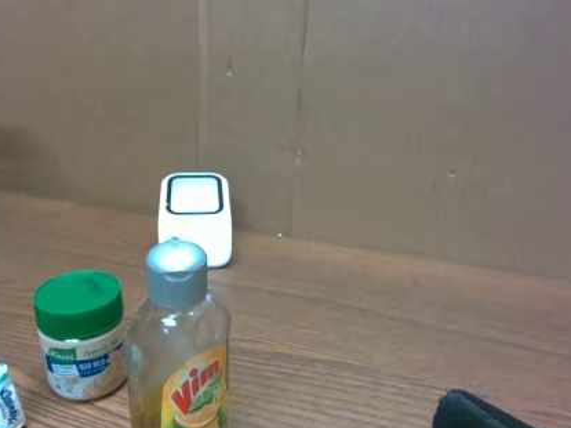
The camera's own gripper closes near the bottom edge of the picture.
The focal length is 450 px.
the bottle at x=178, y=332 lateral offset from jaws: Left 2.3 cm.
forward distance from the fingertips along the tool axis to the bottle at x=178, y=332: 11.7 cm.
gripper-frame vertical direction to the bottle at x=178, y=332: Down.
